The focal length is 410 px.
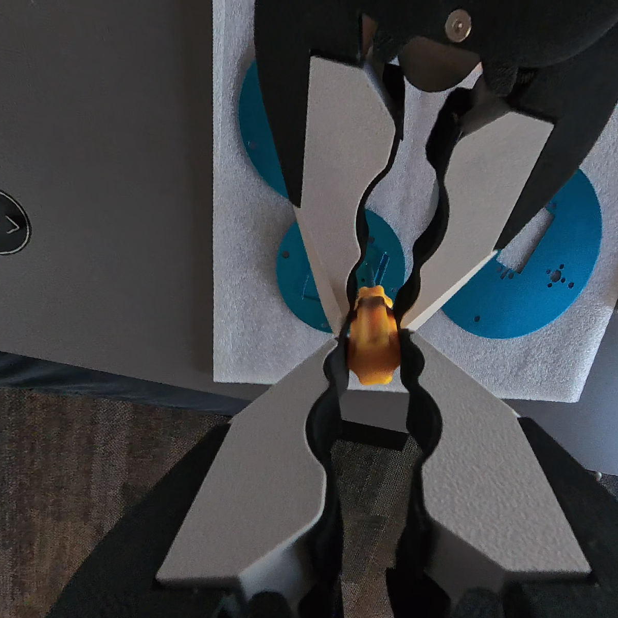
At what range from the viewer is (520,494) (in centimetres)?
6.6

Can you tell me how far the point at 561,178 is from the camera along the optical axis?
120 millimetres

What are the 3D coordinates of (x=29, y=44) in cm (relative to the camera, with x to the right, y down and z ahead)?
(-12.4, -11.8, 24.3)

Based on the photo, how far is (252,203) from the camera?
0.847ft

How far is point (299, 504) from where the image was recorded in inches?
2.81

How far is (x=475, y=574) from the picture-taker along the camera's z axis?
5.6 cm

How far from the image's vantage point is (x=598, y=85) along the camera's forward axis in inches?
4.15

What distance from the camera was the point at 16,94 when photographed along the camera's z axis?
0.815 ft

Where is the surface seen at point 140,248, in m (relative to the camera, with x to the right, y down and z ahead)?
(-0.092, -0.030, 0.268)

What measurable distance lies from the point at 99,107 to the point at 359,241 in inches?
6.82

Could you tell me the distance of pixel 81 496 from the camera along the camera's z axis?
114.9cm

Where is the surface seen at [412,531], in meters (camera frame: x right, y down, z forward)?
(0.020, 0.042, 0.070)

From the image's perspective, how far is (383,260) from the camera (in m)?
0.26
